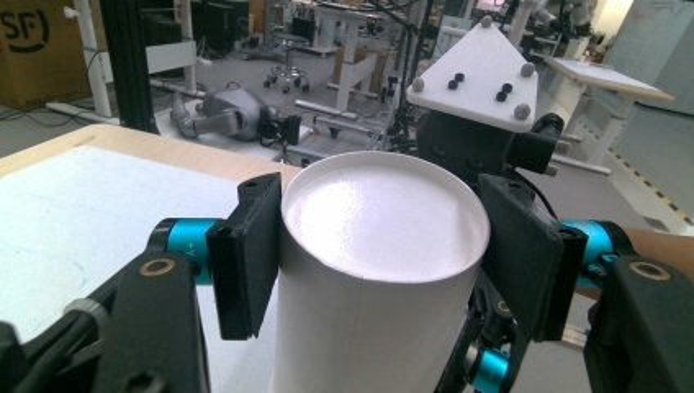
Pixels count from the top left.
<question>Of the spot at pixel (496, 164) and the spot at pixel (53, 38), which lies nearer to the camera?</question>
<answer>The spot at pixel (496, 164).</answer>
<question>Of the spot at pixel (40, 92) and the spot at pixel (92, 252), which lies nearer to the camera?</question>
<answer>The spot at pixel (92, 252).</answer>
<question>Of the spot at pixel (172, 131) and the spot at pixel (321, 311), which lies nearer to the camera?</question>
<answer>The spot at pixel (321, 311).</answer>
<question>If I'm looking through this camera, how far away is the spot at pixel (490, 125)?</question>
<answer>14.1 cm.</answer>
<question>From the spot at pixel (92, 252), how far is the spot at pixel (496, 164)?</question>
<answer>35.5 cm.</answer>
